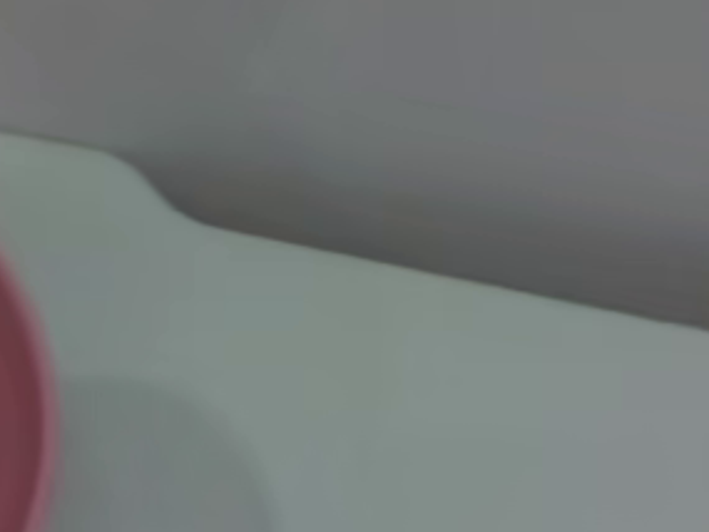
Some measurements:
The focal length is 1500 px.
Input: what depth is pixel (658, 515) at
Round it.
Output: I'd say 37 centimetres.
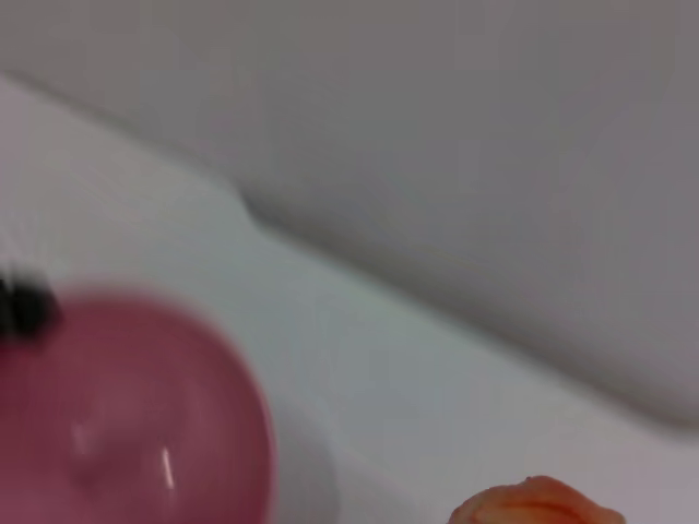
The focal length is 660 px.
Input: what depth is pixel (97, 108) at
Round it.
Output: I'd say 58 centimetres.
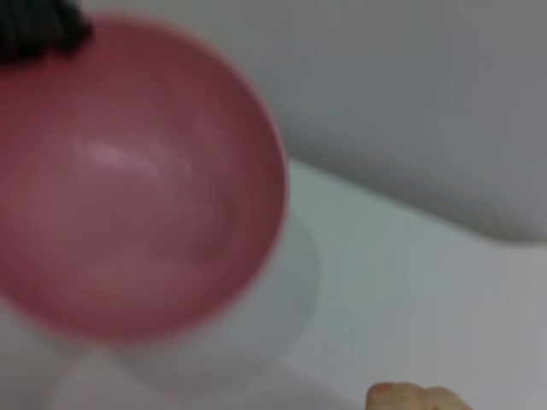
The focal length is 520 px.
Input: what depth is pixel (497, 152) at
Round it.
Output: I'd say 38 centimetres.
